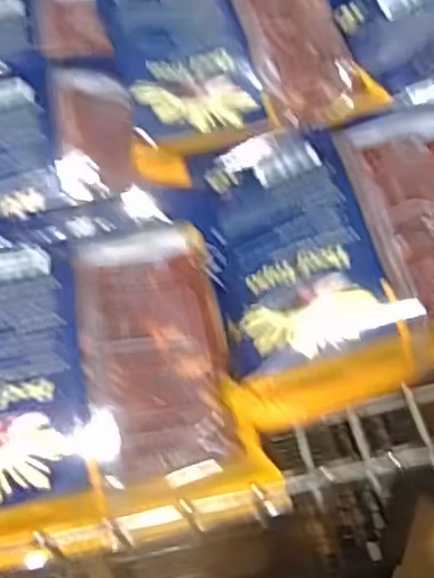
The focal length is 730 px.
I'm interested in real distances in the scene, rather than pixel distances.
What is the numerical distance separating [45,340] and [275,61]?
211 millimetres

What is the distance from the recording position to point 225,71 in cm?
42.1

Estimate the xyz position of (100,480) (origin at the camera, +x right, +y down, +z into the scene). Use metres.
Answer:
(-0.045, 0.075, 0.277)

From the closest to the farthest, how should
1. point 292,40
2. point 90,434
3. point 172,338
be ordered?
point 90,434 < point 172,338 < point 292,40

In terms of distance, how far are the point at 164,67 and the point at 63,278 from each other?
0.489ft

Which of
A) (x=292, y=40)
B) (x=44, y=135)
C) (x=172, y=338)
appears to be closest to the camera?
(x=172, y=338)

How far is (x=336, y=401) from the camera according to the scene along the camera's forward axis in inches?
12.07

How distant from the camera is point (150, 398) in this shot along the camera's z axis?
0.293m

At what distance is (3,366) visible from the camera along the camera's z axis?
0.995 ft

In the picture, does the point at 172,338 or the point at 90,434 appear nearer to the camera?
the point at 90,434

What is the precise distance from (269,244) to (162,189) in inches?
2.92

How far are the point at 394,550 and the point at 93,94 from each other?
3.794 ft

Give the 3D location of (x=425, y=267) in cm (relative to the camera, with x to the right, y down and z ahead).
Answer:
(8.9, -0.8, 31.2)

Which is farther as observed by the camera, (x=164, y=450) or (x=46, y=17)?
(x=46, y=17)

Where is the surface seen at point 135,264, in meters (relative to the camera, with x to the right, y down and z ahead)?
(-0.037, -0.010, 0.339)

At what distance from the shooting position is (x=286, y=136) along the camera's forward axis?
396 mm

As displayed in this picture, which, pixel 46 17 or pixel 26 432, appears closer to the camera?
pixel 26 432

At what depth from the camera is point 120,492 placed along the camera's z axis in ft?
0.909

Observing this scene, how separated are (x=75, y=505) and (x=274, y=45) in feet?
0.910

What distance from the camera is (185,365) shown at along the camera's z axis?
1.000 ft

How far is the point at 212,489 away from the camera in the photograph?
28.3cm

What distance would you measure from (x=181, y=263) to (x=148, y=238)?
2.4 centimetres

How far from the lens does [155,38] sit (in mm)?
433
